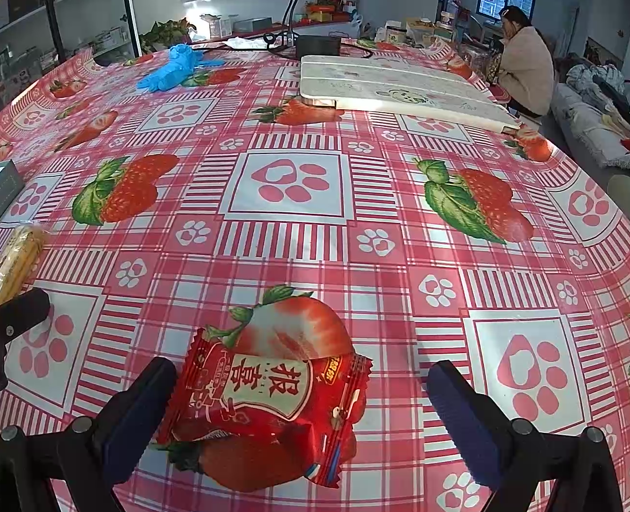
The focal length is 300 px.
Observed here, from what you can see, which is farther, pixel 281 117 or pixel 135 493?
pixel 281 117

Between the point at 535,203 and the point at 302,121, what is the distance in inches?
7.87

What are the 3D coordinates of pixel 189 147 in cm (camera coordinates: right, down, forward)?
(-9.6, -8.5, 20.8)

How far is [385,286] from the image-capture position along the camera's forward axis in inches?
5.32

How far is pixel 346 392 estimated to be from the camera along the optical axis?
104mm

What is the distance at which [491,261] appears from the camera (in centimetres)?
14.7

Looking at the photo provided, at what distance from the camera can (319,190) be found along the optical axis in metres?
0.175

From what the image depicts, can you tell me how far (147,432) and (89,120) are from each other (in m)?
0.386

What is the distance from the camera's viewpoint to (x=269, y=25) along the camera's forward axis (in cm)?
197.7

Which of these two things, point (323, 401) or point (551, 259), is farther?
point (551, 259)

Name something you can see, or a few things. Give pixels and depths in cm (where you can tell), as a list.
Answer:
- white folded board [400, 90]: 27.7 cm
- person [524, 65]
- red snack packet [269, 405]: 9.8 cm
- yellow packet [14, 264]

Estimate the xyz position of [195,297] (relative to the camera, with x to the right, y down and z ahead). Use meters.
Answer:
(-0.054, 0.018, 0.127)

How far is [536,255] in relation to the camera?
15.2cm

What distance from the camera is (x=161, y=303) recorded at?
124 millimetres

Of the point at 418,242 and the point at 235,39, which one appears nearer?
the point at 418,242

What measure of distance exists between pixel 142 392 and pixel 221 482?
44 mm

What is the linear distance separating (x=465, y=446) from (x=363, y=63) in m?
0.420

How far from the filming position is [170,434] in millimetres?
88
